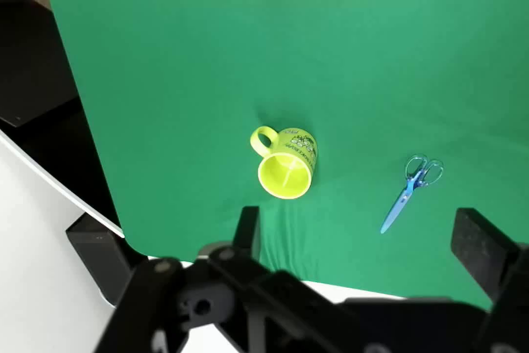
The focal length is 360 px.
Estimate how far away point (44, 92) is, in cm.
117.5
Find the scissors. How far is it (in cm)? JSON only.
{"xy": [414, 177], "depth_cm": 63.2}
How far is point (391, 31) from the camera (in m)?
0.521
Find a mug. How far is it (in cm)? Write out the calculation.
Pixel: (290, 155)
Opposite edges: (280, 198), (284, 129)
Apparent size = √((284 - 280)² + (198 - 129)²) = 69 px
Actual size ≈ 12.0 cm
Depth = focal length × actual size / apparent size = 360 × 12.0 / 69 = 62.6 cm
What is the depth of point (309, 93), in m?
0.593
